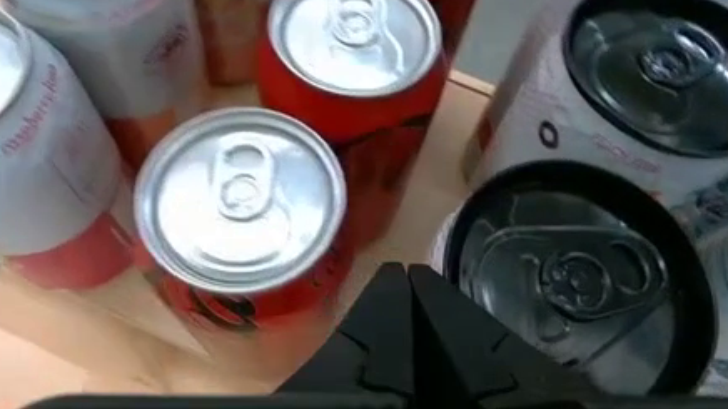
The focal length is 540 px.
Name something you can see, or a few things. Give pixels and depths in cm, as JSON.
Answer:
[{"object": "dark-topped can", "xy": [576, 284], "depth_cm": 12.6}, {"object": "red can", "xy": [241, 201], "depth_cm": 14.2}]

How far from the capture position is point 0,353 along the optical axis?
28.1cm

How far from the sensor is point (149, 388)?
11.13 inches

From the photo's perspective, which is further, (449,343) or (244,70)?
(244,70)

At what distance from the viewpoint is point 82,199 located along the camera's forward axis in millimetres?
191

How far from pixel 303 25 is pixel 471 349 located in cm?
13.0

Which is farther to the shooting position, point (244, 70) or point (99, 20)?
point (244, 70)

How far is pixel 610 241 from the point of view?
0.130 m

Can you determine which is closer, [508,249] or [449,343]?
[449,343]

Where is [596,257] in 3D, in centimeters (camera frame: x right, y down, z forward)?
(5.5, 1.3, 12.8)

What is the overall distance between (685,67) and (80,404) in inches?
6.19

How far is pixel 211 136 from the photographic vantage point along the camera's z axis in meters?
0.149

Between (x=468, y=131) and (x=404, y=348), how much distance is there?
0.255 metres

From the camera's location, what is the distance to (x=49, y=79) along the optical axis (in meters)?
0.163

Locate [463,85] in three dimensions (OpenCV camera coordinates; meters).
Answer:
(0.060, -0.072, 0.327)

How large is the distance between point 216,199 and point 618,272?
0.100 metres

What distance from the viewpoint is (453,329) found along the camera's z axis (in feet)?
0.250

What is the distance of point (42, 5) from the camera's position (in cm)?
17.1
